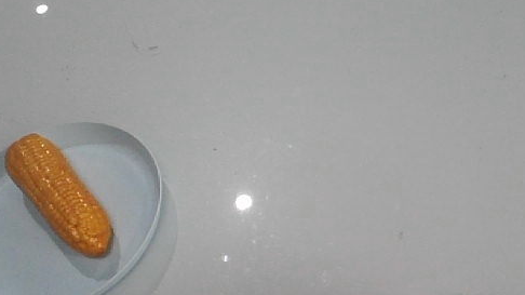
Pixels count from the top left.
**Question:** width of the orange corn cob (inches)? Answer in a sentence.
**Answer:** The span of the orange corn cob from edge to edge is 1.5 in.

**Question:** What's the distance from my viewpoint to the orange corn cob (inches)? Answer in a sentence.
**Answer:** The distance from the camera to the orange corn cob is 17.2 in.

